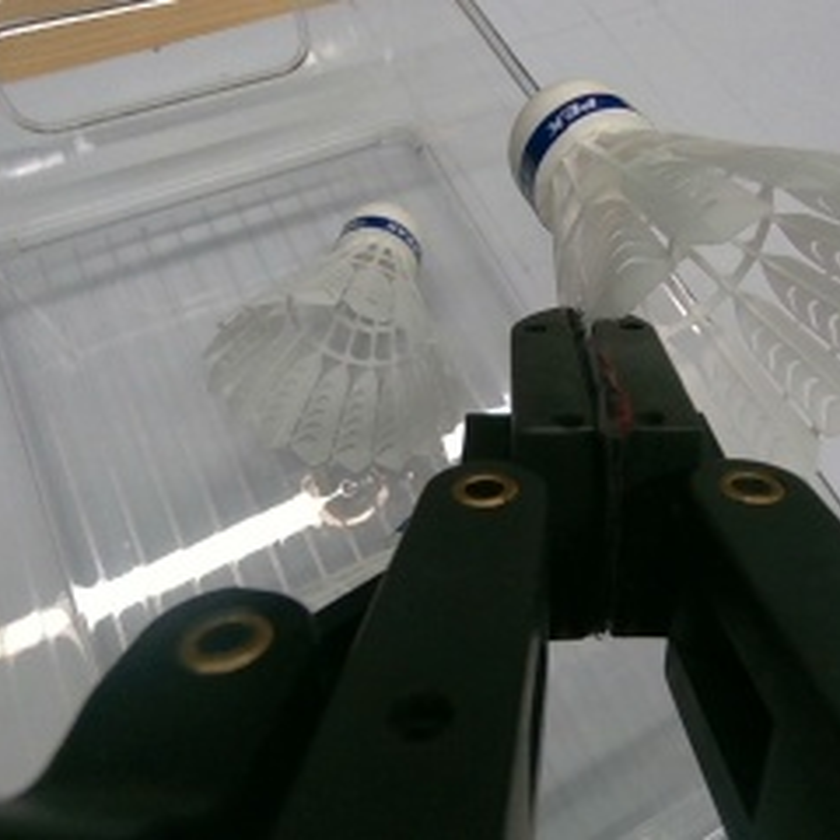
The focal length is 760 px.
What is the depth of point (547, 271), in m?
0.259
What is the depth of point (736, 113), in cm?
30.4
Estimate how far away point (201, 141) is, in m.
0.268
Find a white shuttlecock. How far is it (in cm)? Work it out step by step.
Pixel: (327, 362)
Edge pixels: (291, 280), (435, 452)
Size in pixels = sqrt((435 - 291)**2 + (452 - 280)**2) = 224 px
True size ~ 6.5 cm
Distance from the camera = focal length * true size / size in pixels = 760 * 6.5 / 224 = 22.1 cm
